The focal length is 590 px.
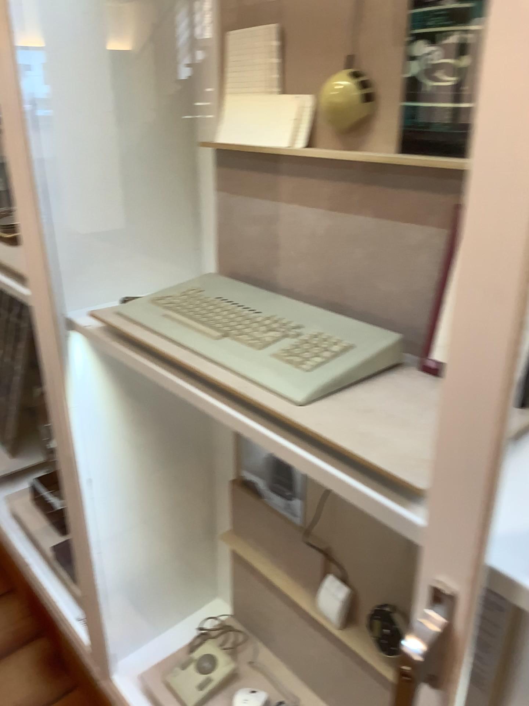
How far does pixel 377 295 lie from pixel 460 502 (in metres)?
0.46

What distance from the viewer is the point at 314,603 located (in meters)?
0.79

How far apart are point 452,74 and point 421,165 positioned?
16 centimetres

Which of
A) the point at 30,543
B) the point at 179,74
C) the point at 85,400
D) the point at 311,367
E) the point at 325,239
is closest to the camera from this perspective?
the point at 311,367

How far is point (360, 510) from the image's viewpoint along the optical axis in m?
0.94

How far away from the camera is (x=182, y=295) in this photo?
1.04m

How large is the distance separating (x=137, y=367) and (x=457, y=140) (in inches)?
22.6

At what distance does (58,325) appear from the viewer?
116cm

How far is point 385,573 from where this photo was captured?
3.78 ft

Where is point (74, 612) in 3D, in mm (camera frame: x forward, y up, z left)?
(1692, -768, 544)

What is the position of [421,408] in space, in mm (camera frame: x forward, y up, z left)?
(771, -82, -207)

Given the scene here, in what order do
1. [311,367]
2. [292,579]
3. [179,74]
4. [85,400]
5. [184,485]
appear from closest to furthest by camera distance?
[311,367]
[292,579]
[179,74]
[85,400]
[184,485]

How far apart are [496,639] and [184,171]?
109 centimetres

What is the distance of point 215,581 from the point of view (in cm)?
155

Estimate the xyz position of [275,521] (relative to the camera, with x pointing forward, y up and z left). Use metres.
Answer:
(1.09, -0.33, -0.02)

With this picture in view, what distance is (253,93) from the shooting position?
1015 millimetres

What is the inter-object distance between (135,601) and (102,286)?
829mm

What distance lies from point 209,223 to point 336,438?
2.39ft

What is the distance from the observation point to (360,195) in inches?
35.9

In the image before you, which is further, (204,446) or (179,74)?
(179,74)

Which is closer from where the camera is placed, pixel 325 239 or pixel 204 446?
pixel 204 446

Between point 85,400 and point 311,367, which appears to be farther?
point 85,400

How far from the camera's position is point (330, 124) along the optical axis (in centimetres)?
91
